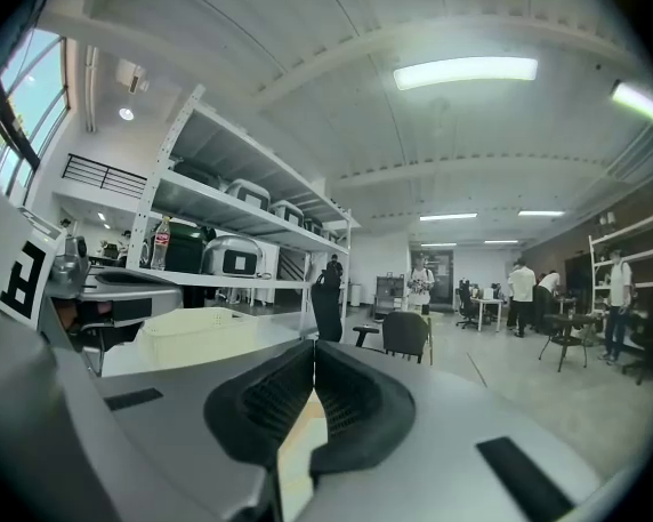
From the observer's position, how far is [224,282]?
763 mm

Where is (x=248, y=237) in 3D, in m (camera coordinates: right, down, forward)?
(-0.739, -0.226, 1.531)

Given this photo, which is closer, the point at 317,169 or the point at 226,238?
the point at 226,238

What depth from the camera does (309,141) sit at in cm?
203.9

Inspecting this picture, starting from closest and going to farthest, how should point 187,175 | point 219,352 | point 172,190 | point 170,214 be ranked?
point 219,352 → point 172,190 → point 187,175 → point 170,214

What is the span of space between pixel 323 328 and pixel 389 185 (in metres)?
2.842

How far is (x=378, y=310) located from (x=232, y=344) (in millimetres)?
5094

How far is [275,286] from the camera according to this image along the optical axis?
105.8 cm

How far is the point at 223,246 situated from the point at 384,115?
2084 millimetres

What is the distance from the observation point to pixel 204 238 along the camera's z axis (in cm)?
78.4

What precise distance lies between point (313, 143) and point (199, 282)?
2259 millimetres

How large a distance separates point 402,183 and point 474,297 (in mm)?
3446

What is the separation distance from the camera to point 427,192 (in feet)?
9.876

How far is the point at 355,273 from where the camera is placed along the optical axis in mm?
5371

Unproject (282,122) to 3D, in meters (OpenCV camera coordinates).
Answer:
(-0.516, -1.674, 1.710)

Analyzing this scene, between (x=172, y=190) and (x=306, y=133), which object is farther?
(x=306, y=133)

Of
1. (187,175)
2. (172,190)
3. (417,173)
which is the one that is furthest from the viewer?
(417,173)

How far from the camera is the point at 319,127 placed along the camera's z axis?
1.798 metres

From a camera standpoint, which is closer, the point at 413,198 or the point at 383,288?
the point at 413,198

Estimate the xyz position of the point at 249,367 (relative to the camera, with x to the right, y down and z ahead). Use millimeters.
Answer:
(-35, 49, 68)

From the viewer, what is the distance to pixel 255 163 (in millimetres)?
1072

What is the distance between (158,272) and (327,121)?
2.177 meters

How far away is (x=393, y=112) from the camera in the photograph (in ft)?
4.850
